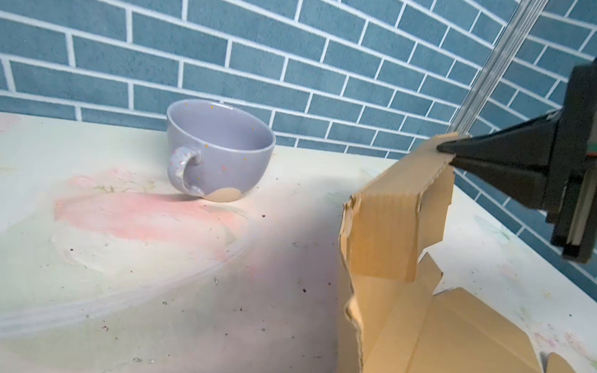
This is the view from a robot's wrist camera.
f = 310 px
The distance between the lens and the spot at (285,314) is 27 centimetres.
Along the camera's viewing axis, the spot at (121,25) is 44 centimetres out.
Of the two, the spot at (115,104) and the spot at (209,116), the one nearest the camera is the spot at (209,116).
